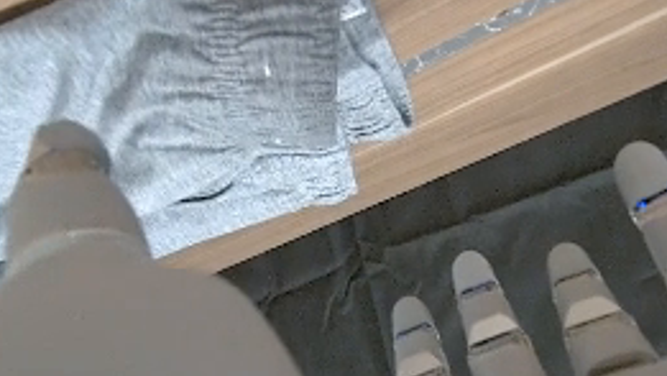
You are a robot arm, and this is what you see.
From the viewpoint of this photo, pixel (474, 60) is 34.6 cm away.
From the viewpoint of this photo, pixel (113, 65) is 20.0 cm away.
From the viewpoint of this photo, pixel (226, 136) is 22.0 cm away.
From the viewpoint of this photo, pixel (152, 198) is 26.0 cm away.
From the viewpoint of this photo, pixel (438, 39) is 30.7 cm away.
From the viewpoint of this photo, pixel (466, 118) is 43.8 cm away.
